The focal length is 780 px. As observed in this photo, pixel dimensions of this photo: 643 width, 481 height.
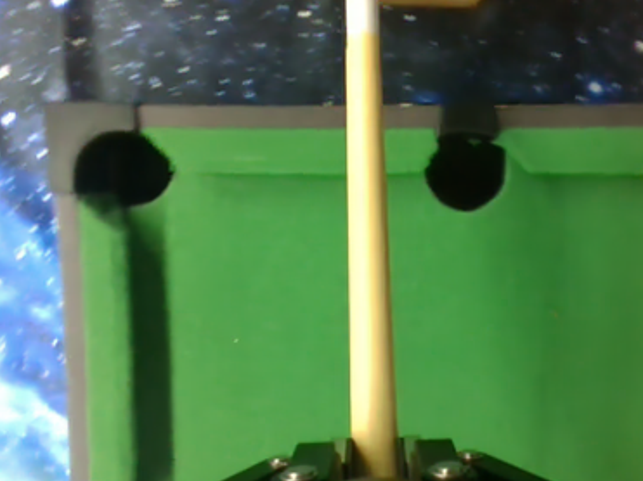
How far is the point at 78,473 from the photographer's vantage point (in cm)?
35.8

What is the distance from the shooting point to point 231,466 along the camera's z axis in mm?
367

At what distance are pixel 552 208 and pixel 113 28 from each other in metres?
0.23

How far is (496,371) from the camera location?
34.6 centimetres

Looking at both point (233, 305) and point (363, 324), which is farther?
point (233, 305)

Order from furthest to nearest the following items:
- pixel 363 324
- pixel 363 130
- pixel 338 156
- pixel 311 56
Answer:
pixel 311 56, pixel 338 156, pixel 363 130, pixel 363 324

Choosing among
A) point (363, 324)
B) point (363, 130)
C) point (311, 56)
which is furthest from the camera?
point (311, 56)

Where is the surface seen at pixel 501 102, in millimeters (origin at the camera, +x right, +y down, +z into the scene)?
(88, -68, 378)

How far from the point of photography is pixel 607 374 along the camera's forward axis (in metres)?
0.34

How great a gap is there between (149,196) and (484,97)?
0.17m

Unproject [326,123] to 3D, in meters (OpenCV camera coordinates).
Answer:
(0.002, -0.048, 0.319)

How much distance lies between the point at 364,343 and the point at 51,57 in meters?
0.29

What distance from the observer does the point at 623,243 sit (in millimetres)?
330

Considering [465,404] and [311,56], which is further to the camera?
[311,56]

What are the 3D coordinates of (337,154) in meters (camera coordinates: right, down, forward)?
(0.006, -0.035, 0.322)

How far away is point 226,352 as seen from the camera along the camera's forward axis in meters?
0.36

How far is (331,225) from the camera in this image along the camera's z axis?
0.34 meters

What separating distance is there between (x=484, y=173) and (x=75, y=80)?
206 millimetres

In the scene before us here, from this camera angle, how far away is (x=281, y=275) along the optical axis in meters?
0.35

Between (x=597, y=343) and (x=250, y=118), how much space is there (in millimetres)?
179

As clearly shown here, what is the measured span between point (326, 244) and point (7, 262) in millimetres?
178

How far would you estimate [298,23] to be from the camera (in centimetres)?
38.3

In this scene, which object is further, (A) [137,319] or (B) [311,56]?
(B) [311,56]
